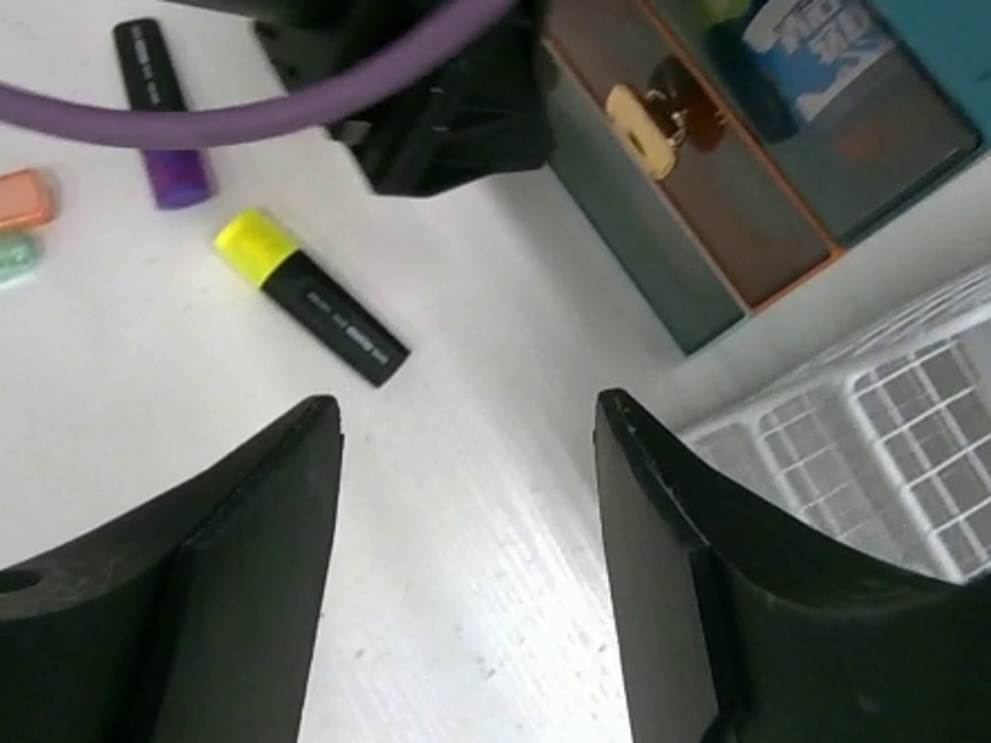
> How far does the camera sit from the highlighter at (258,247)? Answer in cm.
Around 41.2 centimetres.
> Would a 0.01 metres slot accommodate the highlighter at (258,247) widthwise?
No
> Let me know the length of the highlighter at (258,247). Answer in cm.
It comes to about 10.4 centimetres.
